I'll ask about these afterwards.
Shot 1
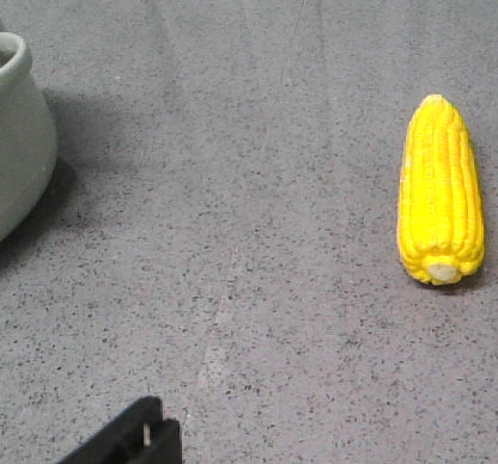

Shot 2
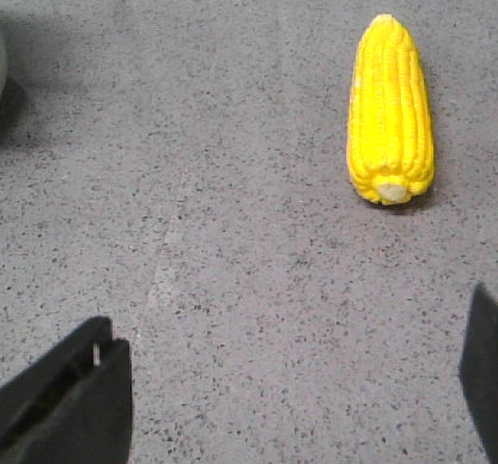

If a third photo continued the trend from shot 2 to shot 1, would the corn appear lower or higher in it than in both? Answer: Lower.
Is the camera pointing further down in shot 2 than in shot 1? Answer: Yes.
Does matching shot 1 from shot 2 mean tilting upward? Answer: Yes.
